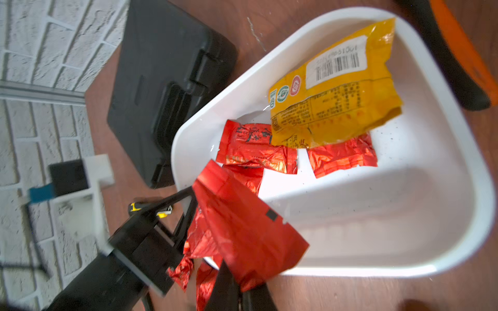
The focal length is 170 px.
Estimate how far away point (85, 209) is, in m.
0.17
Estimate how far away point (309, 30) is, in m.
0.12
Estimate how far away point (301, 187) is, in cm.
19.8
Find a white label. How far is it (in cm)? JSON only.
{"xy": [345, 59], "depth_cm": 11.3}
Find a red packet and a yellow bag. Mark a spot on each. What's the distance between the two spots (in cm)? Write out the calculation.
Red packet: pixel (331, 158), depth ≈ 17.2 cm
Yellow bag: pixel (336, 97), depth ≈ 11.6 cm
Offset across the image ≈ 4.7 cm
Depth offset = 17.2 - 11.6 = 5.6 cm
Distance = sqrt(offset across the image^2 + depth offset^2) = sqrt(4.7^2 + 5.6^2) = 7.3 cm
